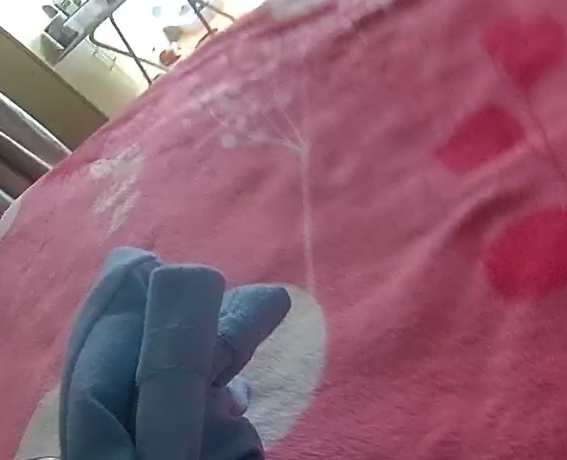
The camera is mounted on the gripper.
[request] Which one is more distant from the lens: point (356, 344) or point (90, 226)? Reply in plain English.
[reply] Probably point (90, 226).
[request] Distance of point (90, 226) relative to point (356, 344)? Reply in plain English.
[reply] It comes to 13.5 inches.
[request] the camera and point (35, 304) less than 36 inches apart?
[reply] Yes
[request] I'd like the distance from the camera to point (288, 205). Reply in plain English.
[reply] Roughly 13.2 inches from the viewpoint.
